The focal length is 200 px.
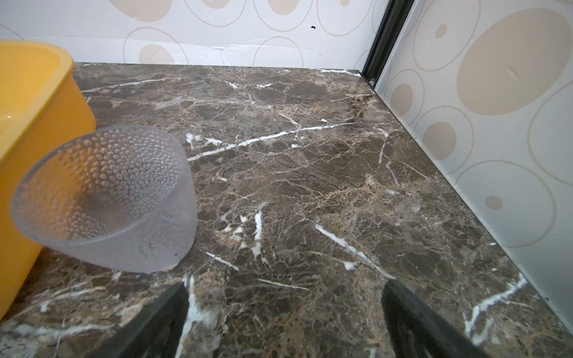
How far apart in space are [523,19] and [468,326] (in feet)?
1.010

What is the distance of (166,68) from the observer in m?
0.325

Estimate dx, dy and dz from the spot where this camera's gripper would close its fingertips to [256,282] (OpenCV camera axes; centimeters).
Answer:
(-2.2, 2.5, 6.0)

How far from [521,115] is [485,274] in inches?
7.08

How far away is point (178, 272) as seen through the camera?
151 mm

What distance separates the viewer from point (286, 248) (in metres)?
0.172

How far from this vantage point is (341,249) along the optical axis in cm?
17.7

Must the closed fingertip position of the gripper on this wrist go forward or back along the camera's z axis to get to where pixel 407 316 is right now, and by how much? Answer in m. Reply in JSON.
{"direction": "back", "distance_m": 0.018}

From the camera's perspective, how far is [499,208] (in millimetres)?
250

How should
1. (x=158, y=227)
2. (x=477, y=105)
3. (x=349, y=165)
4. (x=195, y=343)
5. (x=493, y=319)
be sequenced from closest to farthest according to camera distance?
(x=158, y=227) → (x=195, y=343) → (x=493, y=319) → (x=349, y=165) → (x=477, y=105)

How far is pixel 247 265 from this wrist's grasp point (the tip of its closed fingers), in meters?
0.074

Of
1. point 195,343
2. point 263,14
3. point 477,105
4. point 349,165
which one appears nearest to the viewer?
point 195,343

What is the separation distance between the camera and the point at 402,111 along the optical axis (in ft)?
1.281

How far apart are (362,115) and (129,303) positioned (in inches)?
13.08

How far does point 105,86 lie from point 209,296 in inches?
12.07

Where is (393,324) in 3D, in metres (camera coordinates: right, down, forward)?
(0.046, 0.059, 0.086)

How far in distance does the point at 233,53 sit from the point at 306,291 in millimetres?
397

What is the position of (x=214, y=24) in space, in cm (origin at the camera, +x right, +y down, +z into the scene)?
(-12.5, -24.8, 34.6)

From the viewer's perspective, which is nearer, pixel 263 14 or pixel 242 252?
pixel 242 252

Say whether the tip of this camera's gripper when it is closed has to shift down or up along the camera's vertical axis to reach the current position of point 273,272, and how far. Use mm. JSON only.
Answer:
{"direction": "down", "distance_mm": 20}

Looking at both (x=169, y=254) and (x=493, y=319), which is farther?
(x=493, y=319)

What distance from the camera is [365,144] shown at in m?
0.269

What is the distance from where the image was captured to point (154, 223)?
3.73 inches

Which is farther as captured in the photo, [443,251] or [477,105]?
[477,105]

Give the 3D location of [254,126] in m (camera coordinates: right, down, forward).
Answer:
(-0.042, -0.064, 0.265)

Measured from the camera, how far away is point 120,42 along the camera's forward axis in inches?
13.26

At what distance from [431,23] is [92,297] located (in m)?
0.515
